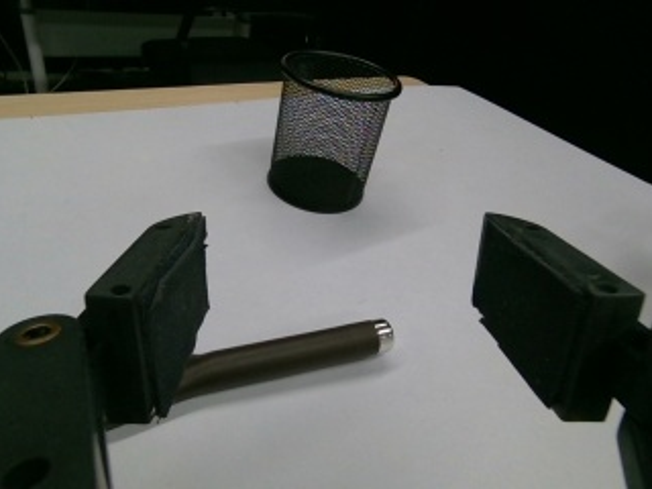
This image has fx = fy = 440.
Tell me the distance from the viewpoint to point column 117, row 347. Roughly 7.1 cm from the viewpoint.
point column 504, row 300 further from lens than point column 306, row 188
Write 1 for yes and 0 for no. 0
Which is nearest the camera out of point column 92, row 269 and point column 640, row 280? Point column 92, row 269 is closer to the camera.
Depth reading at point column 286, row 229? Approximately 32.7 cm.
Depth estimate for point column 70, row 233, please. Depth: 27.3 cm.
